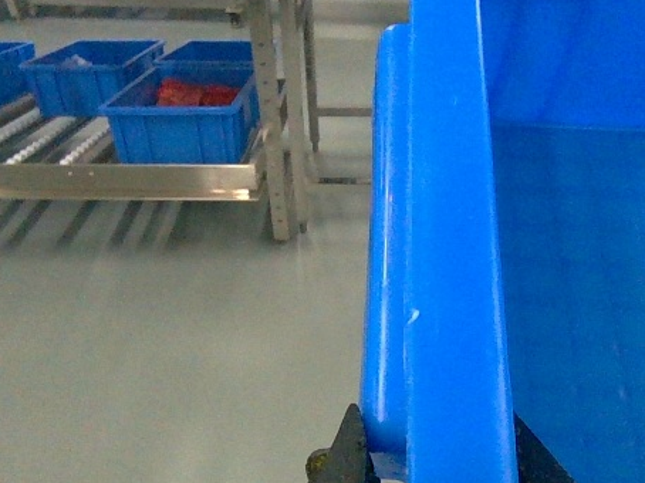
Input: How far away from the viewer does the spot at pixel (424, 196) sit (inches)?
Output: 3.7
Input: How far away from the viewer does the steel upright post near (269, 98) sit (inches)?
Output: 59.8
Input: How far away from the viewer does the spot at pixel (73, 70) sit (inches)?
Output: 73.7
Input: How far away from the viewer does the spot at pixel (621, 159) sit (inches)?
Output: 11.6
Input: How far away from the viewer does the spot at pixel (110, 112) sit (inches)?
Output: 58.2
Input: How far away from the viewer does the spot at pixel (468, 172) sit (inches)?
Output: 3.8
